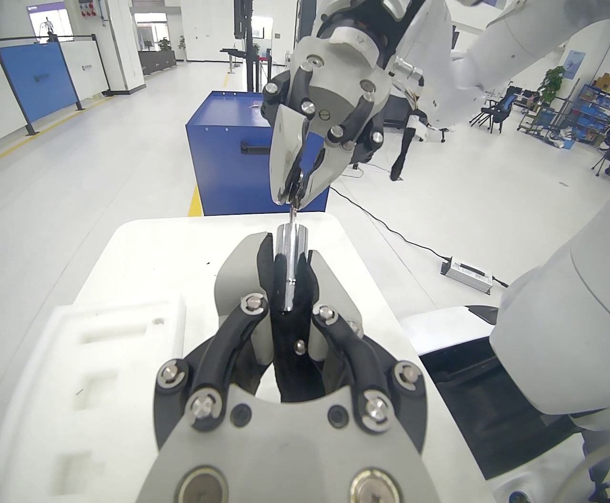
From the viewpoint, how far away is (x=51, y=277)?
1152 millimetres

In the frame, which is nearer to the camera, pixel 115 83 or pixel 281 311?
pixel 281 311

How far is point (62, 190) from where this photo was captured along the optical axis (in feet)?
5.85

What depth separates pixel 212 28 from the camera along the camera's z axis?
530.6cm

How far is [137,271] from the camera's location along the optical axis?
1.550 ft

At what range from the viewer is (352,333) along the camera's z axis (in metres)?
0.08

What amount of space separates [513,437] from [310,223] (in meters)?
0.74

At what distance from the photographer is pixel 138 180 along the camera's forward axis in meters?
1.98

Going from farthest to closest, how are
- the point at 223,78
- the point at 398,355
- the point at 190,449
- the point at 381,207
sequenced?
1. the point at 223,78
2. the point at 381,207
3. the point at 398,355
4. the point at 190,449

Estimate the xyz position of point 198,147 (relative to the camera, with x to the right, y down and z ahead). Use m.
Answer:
(-0.245, -0.283, 0.590)

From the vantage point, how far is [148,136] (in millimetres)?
2789

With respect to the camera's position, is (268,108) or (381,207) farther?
(381,207)

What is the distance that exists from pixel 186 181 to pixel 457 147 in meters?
3.99

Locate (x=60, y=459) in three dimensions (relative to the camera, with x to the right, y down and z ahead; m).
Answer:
(-0.263, 0.233, 0.221)

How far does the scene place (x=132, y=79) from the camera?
4605 mm

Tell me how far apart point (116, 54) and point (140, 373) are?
6518 mm

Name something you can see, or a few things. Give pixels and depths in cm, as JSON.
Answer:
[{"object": "blue cabinet", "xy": [228, 153], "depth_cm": 60.9}, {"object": "lock", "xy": [289, 267], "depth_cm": 11.5}, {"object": "white foam tray", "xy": [72, 352], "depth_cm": 31.0}]
